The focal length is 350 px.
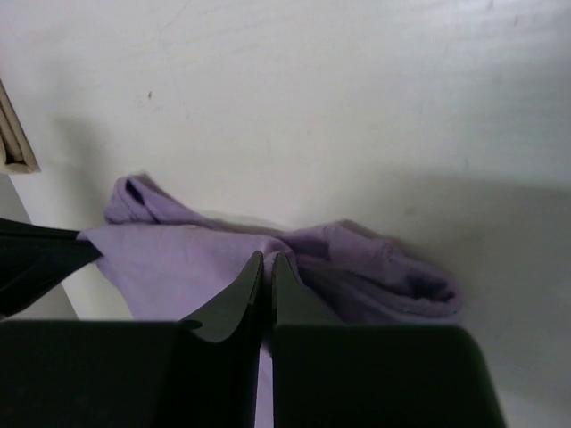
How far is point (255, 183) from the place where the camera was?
16.1 centimetres

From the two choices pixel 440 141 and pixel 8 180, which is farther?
pixel 8 180

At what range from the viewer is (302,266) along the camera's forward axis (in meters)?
0.150

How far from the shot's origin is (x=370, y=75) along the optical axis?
0.106 meters

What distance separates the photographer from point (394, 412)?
0.029 metres

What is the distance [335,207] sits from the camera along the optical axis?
0.445 feet

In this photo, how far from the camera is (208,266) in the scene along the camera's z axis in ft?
0.635

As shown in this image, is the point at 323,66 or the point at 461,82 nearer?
the point at 461,82

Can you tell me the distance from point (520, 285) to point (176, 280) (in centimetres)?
18.7

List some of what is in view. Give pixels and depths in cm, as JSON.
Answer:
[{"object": "t-shirt", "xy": [187, 259], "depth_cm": 20.5}]

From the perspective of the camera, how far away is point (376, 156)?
0.115m

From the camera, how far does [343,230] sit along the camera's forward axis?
0.438 ft

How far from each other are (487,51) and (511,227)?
1.87 inches

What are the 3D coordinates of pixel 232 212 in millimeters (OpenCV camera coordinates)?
(-28, -4, 182)

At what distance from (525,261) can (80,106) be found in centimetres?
28.4

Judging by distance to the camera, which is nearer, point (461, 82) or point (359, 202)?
point (461, 82)

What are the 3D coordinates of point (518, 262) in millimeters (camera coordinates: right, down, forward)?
(67, 12, 99)

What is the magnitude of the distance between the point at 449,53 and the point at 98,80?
0.212 meters
